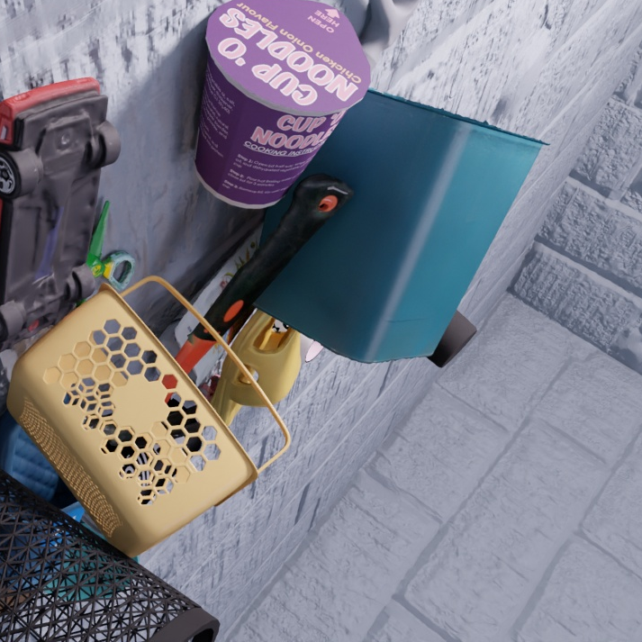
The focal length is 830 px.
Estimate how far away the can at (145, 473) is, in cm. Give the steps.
Edge pixels: (165, 394), (164, 537)
Real size ≈ 15.1 cm
Size in pixels = √((165 − 164)² + (537 − 394)²) = 143 px
Distance from the camera = focal length × real size ÷ size in pixels = 830 × 15.1 ÷ 143 = 87.6 cm
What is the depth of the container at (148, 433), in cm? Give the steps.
Edge pixels: (70, 312), (216, 505)
Real size ≈ 18.7 cm
Size in pixels = √((216 − 70)² + (505 − 312)²) = 242 px
Distance from the camera = focal length × real size ÷ size in pixels = 830 × 18.7 ÷ 242 = 64.1 cm
